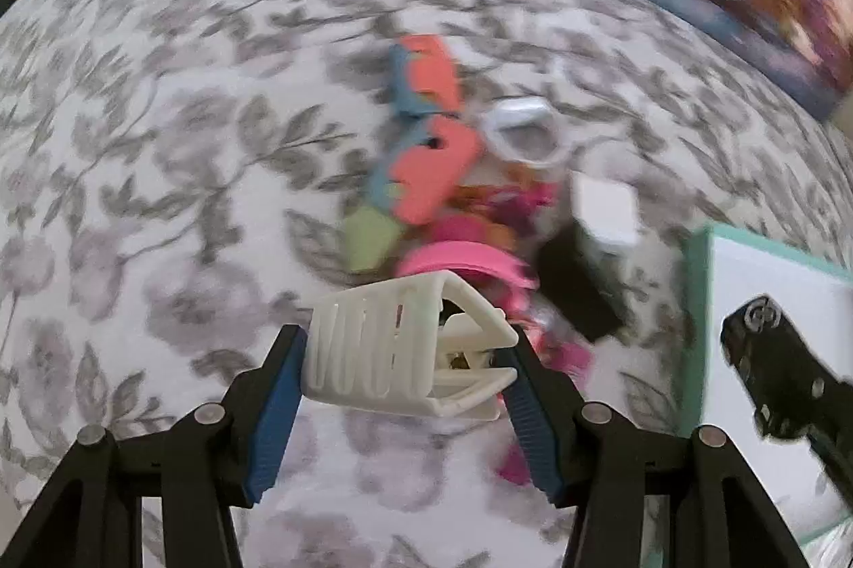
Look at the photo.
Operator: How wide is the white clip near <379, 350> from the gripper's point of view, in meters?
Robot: 0.031 metres.
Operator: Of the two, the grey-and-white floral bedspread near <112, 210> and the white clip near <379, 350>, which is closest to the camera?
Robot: The white clip.
